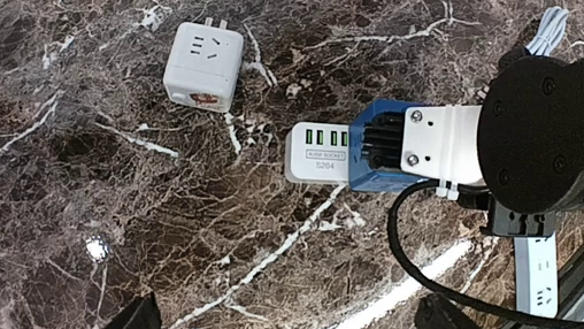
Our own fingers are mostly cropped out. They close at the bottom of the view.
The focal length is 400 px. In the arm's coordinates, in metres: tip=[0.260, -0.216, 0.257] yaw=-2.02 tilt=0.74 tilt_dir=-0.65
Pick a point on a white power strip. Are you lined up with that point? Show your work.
White power strip: pixel (315, 160)
Spot straight below the gripper: (241, 258)
Gap right in the image ≈ 0.060 m
Gap up in the image ≈ 0.082 m
Image right, in the arm's axes = (cos(yaw), sin(yaw)) = (cos(-2.02), sin(-2.02)) = (-0.434, -0.901)
Image up, in the arm's axes = (-sin(yaw), cos(yaw)) = (0.901, -0.434)
Move = gap right × image right + gap up × image up = 0.060 × (-0.434, -0.901) + 0.082 × (0.901, -0.434) = (0.048, -0.090) m
Target = tip + move = (0.260, -0.216) + (0.048, -0.090) = (0.308, -0.306) m
Distance to move = √(0.048² + (-0.090)²) = 0.102 m
Lined up (within 0.02 m)? 0.102 ≥ 0.02, so no
